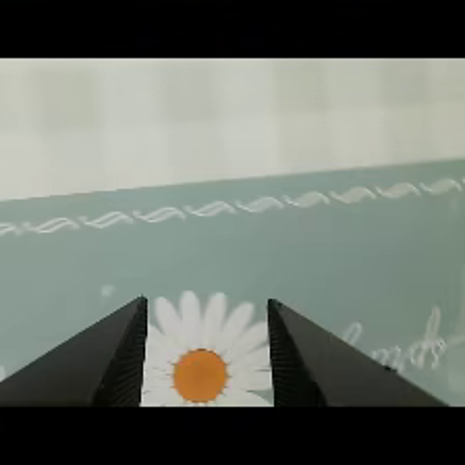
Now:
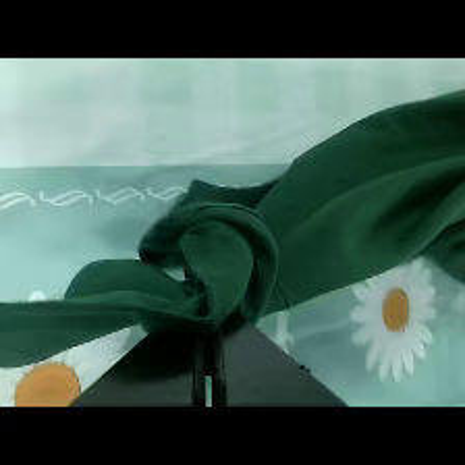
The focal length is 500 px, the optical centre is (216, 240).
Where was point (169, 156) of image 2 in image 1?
[305, 161]
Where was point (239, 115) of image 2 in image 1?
[382, 110]
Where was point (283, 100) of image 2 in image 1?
[435, 88]
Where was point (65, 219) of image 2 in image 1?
[207, 227]
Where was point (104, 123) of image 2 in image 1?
[242, 136]
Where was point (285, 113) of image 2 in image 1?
[437, 101]
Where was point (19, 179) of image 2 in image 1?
[168, 195]
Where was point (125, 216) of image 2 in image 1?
[262, 223]
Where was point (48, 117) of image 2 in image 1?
[191, 136]
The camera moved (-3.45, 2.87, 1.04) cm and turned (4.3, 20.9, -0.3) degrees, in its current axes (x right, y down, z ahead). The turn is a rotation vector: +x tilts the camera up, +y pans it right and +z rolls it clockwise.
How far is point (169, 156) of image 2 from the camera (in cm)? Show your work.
Match in image 1: (305, 161)
Lens distortion: small
Corrected for the turn = (305, 161) rotated by (-4.3, -20.9, 0.3) degrees = (121, 199)
Parallax in x = 121 - 169 = -48 px
Pixels from centre = 121 - 216 = -95 px
Depth = (focal length · move right - pixels from centre · move ahead) / parallax = (500 · (-3.45) - (-95) · 1.04) / (-48) = (-1725 - (-98.8)) / (-48) = -1626.2 / (-48) = 33.9 cm
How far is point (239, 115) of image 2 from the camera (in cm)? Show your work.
Match in image 1: (382, 110)
Lens distortion: small
Corrected for the turn = (382, 110) rotated by (-4.3, -20.9, 0.3) degrees = (193, 155)
Parallax in x = 193 - 239 = -46 px
Pixels from centre = 193 - 216 = -23 px
Depth = (focal length · move right - pixels from centre · move ahead) / parallax = (500 · (-3.45) - (-23) · 1.04) / (-46) = (-1725 - (-23.92)) / (-46) = -1701.08 / (-46) = 37.0 cm
